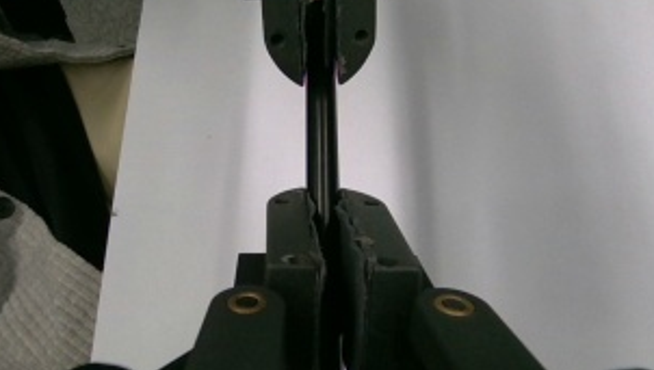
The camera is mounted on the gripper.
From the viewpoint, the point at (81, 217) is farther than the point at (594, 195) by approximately 7.7 centimetres.
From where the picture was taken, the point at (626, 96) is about 22.4 centimetres away.
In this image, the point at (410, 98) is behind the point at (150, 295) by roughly 3.1 centimetres.
